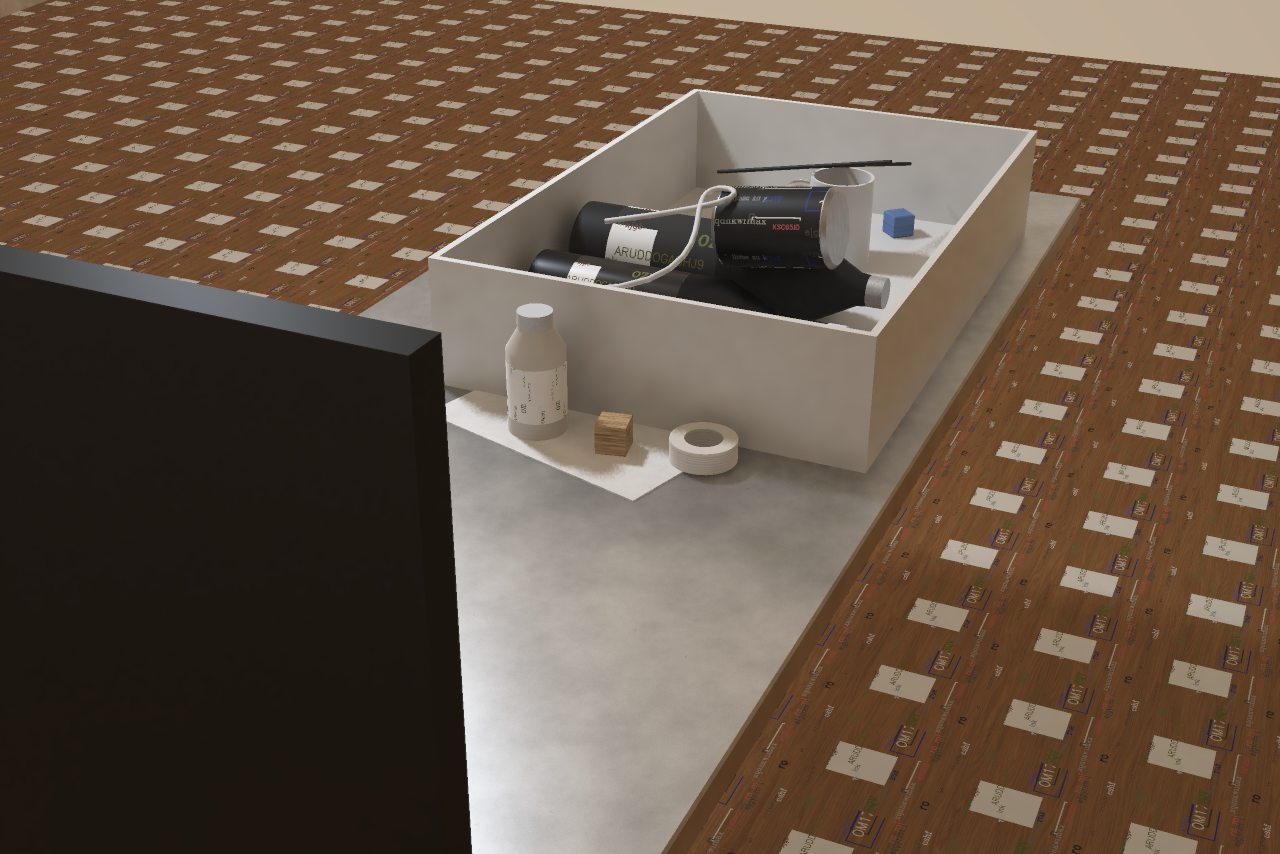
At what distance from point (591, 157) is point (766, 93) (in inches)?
146.07

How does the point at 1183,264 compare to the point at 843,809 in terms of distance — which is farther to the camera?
the point at 1183,264

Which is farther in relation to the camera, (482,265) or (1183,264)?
(1183,264)

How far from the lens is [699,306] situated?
4.139 feet

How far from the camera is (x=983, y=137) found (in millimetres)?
1714

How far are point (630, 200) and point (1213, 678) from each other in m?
1.232

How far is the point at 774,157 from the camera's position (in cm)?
182.7

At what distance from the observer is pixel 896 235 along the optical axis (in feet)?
5.676

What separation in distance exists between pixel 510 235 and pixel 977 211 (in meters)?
0.439

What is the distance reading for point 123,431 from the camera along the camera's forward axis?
56.7 cm

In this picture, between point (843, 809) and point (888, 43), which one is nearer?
point (843, 809)

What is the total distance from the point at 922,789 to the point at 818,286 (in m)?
0.918

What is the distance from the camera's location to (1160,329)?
11.418 ft

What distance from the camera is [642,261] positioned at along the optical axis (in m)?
1.520

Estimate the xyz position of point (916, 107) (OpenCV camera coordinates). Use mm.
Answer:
(889, -1027, 5050)

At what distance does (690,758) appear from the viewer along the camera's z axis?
0.947 metres

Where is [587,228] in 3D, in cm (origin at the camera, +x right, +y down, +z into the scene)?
(-5.2, -19.5, 154.3)
